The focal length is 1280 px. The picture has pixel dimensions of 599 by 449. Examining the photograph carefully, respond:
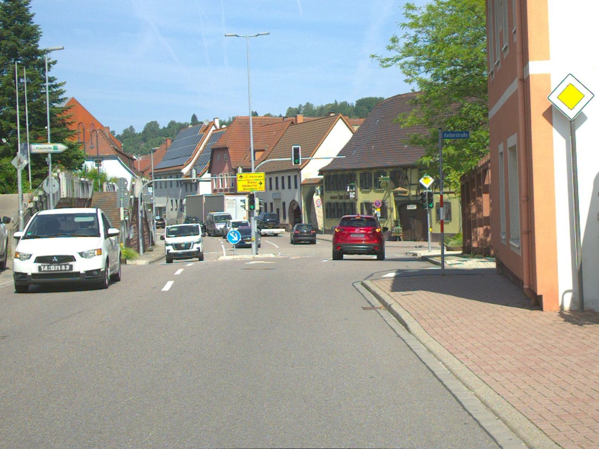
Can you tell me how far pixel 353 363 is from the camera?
12.3m

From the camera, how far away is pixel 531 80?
53.5 feet

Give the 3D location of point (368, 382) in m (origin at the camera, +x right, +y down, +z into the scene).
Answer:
(0.60, 1.37, 11.14)

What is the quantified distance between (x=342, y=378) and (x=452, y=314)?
582 cm

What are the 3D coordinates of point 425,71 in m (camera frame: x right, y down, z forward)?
(4.14, -5.00, 42.04)

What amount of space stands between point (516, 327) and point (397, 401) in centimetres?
562

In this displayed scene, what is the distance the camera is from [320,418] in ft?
30.5

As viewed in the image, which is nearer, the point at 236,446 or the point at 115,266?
the point at 236,446

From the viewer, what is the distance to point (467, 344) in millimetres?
13930

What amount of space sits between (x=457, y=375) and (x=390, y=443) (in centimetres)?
350

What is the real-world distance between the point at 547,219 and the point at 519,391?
5857 millimetres

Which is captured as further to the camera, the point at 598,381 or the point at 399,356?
the point at 399,356

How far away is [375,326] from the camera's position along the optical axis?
54.1 ft

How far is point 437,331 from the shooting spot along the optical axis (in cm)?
1544

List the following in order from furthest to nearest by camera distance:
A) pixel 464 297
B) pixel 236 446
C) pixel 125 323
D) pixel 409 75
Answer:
pixel 409 75 → pixel 464 297 → pixel 125 323 → pixel 236 446

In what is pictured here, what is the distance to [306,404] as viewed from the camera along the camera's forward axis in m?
9.79

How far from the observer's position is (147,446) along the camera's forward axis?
320 inches

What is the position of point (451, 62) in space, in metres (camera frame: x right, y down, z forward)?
(4.84, -5.14, 40.87)

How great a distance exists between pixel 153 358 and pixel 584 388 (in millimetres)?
4569

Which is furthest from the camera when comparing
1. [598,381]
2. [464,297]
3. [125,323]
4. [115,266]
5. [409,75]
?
[409,75]

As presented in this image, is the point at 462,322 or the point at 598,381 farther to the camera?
the point at 462,322

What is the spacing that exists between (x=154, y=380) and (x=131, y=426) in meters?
2.23

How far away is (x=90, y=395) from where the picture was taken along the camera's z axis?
33.9 ft
